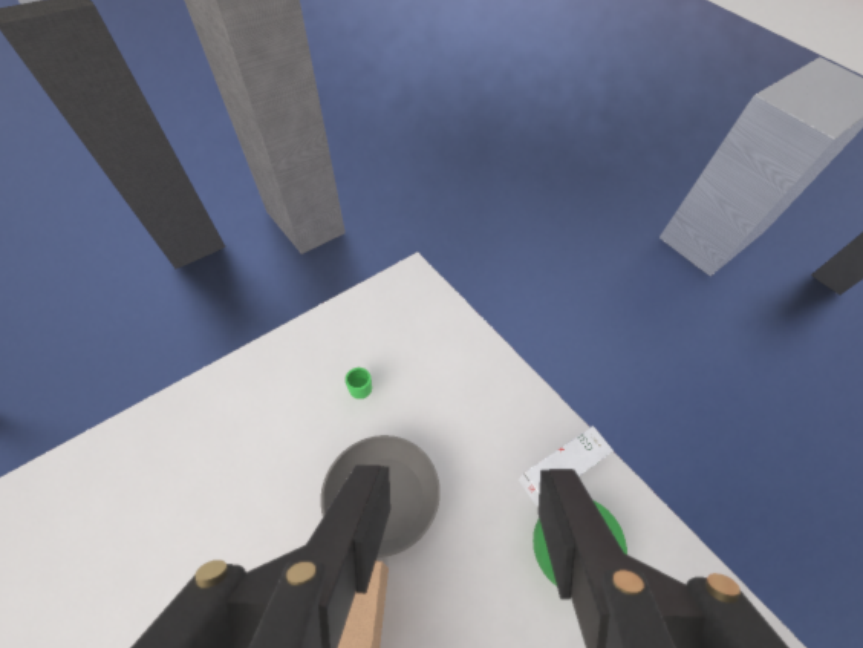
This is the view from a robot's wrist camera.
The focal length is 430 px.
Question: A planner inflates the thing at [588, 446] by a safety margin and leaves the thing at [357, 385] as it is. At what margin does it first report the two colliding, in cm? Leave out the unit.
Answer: 21.5

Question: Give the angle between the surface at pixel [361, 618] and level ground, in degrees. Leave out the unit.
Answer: 0

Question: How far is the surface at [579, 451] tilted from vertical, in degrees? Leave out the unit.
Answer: 90

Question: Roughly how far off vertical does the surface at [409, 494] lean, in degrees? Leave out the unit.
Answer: 90

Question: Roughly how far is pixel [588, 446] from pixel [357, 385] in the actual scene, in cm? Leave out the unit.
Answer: 29.8

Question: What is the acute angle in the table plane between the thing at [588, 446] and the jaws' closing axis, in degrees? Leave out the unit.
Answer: 34

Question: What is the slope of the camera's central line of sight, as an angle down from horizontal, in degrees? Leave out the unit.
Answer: 56

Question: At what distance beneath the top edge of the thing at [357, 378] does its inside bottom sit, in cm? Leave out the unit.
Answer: 2.3

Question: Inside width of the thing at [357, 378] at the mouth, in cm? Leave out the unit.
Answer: 2.6

